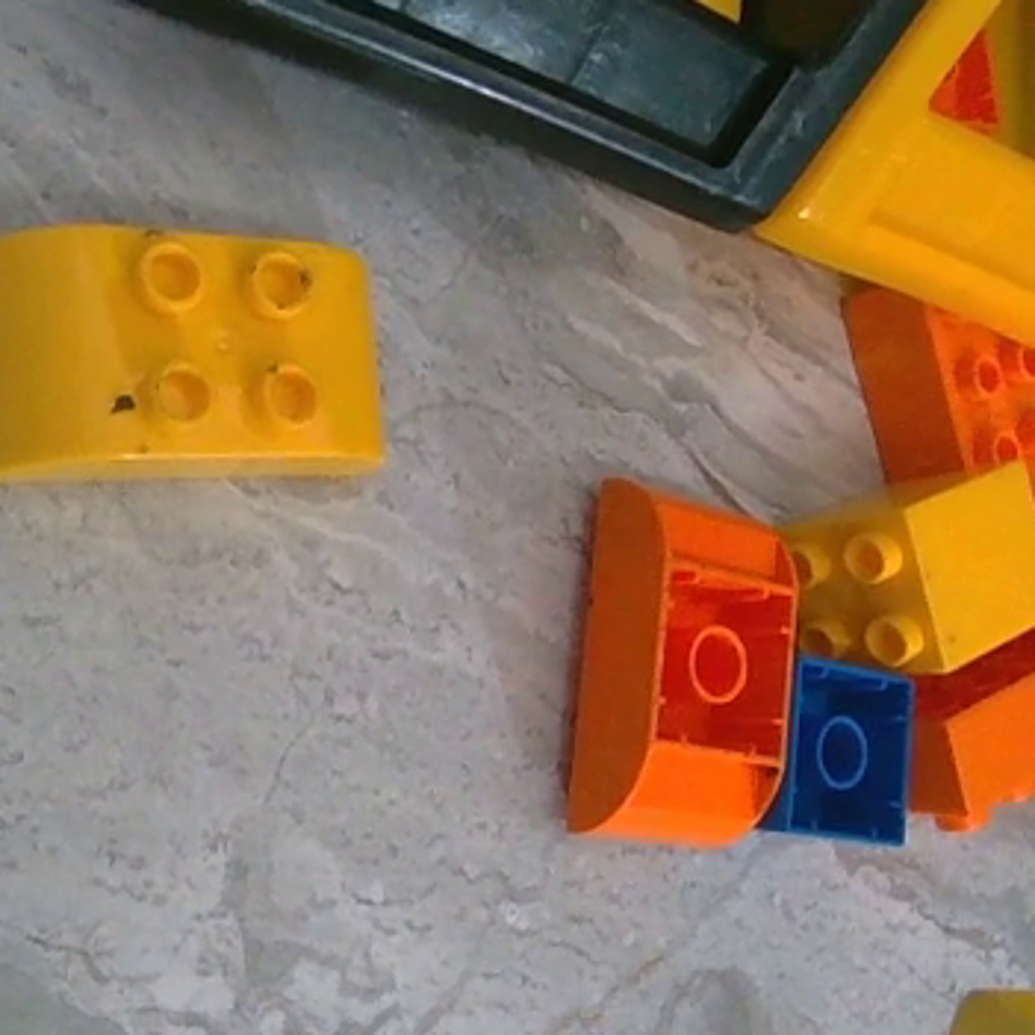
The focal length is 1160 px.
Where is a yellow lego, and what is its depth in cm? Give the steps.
Position in the image: (128, 352)
Opposite edges: (167, 234), (174, 476)
Span in pixels = √((174 - 167)² + (476 - 234)²) = 242 px
True span ≈ 3.2 cm
Distance from the camera = focal length · true span / span in pixels = 1160 · 3.2 / 242 = 15.3 cm
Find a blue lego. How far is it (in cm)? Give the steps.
Position in the image: (847, 753)
Opposite edges: (832, 837), (860, 668)
Span in pixels = √((860 - 832)² + (837 - 668)²) = 171 px
True span ≈ 3.1 cm
Distance from the camera = focal length · true span / span in pixels = 1160 · 3.1 / 171 = 21.0 cm
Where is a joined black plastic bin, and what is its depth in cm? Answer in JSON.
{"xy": [552, 45], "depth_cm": 16.9}
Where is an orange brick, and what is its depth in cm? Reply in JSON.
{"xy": [953, 390], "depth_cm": 23.5}
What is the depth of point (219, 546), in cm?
17.9
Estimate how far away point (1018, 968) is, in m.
0.265
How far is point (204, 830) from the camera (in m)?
0.176
